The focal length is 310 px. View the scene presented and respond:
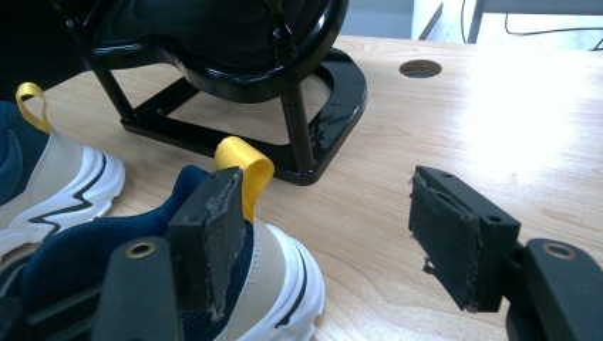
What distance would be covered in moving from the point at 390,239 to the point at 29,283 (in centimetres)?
19.4

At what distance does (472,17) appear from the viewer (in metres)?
1.421

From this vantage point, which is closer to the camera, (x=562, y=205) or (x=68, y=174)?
(x=562, y=205)

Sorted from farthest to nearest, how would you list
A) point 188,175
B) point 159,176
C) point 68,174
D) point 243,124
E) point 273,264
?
point 243,124
point 159,176
point 68,174
point 273,264
point 188,175

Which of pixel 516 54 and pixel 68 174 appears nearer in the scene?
pixel 68 174

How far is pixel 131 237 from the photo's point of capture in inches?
5.95

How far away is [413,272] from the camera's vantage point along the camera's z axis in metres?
0.195

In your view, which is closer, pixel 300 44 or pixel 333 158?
pixel 300 44

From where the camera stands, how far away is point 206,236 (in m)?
0.068

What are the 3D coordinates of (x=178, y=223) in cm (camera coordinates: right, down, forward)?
(-2.7, 1.2, 6.8)

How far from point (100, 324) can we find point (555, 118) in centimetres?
35.6

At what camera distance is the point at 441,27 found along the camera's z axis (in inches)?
74.85

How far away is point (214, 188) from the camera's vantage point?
0.085 m

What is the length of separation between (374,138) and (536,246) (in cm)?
23.4

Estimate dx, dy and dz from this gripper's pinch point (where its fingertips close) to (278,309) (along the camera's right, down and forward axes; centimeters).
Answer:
(-2.0, 6.0, 4.0)

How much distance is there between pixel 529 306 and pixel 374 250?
150 mm

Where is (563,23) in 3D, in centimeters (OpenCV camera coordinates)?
(145.9, -81.7, 169.8)

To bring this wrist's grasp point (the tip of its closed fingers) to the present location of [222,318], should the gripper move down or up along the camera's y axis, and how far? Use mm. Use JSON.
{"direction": "down", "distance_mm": 54}

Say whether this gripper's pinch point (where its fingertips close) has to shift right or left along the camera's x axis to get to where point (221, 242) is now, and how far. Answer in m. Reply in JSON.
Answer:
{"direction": "left", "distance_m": 0.029}

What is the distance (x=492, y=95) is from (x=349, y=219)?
21.5 centimetres

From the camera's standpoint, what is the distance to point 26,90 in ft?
0.719

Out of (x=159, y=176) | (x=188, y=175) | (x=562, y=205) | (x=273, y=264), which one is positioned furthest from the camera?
(x=159, y=176)

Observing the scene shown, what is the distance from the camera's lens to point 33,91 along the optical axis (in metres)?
0.222

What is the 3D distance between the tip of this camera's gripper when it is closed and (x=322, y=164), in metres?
0.154

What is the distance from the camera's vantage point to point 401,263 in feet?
0.656

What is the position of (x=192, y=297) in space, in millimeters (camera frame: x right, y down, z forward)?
(-25, 29, 71)
